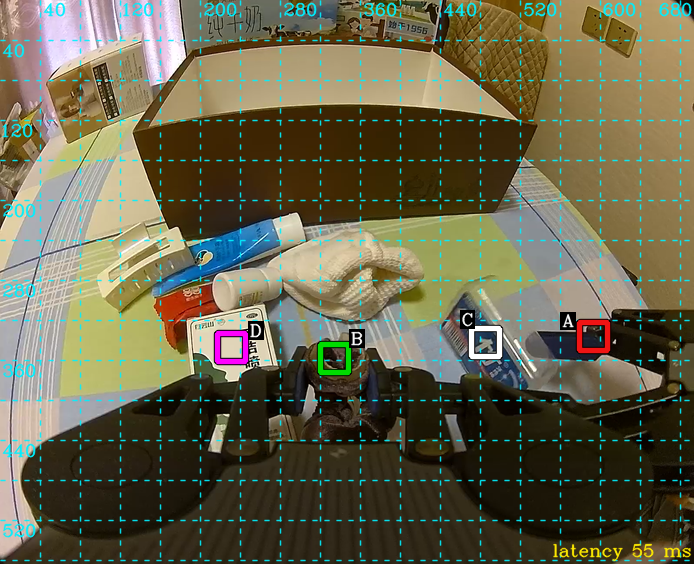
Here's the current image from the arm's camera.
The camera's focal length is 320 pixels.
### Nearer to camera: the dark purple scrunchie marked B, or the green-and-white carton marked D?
dark purple scrunchie

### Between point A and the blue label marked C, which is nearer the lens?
point A

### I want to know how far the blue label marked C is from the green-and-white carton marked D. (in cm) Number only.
16.0

